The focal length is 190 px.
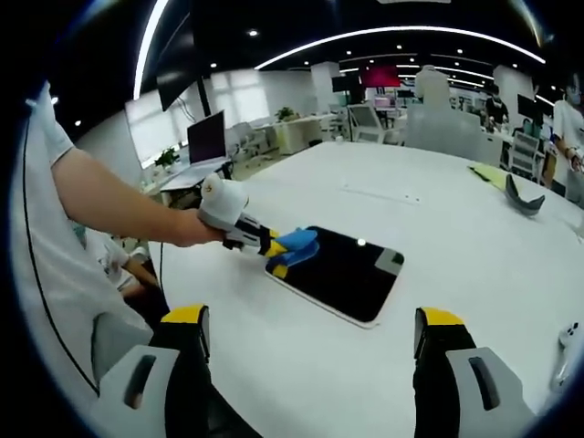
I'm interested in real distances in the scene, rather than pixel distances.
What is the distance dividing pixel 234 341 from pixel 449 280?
0.366 m

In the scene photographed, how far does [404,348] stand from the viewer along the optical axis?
7.43 inches

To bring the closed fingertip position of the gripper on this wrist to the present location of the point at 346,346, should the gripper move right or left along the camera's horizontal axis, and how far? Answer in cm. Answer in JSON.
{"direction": "right", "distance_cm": 4.6}

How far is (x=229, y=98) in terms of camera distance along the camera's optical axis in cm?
381.7

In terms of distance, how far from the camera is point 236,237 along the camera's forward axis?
0.998ft

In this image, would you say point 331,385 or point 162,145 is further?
point 162,145

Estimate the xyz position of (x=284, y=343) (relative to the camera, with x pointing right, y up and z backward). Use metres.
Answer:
(-0.027, -0.170, -0.234)

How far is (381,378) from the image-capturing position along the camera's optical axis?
0.164 meters

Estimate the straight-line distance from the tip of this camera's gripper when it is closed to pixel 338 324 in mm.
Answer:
153

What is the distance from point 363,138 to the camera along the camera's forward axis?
6.793ft

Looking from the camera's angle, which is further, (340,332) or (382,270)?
(382,270)

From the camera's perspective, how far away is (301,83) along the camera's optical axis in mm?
5056

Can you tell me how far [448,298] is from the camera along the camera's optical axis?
0.732 feet

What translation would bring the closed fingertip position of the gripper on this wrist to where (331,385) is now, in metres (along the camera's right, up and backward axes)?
(0.023, -0.144, -0.044)

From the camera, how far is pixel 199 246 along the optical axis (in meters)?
0.478

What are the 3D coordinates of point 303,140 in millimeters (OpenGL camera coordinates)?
(-1, 1847, -3962)

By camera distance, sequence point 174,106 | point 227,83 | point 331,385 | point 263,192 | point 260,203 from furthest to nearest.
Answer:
point 227,83 > point 174,106 > point 263,192 > point 260,203 > point 331,385

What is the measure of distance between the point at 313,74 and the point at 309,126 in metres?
2.767

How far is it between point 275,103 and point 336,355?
5848mm

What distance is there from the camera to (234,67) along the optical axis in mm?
3573

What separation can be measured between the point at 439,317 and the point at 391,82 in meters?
3.102

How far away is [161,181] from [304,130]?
3.169m

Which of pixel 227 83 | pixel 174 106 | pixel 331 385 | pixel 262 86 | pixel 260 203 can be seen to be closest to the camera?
pixel 331 385

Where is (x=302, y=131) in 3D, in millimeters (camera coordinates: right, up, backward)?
(-21, 2019, -3886)

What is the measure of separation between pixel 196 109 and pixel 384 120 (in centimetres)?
405.4

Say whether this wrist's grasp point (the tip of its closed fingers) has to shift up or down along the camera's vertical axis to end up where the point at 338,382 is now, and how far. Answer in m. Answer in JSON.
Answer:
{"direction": "down", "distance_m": 0.141}

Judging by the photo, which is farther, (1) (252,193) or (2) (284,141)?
(2) (284,141)
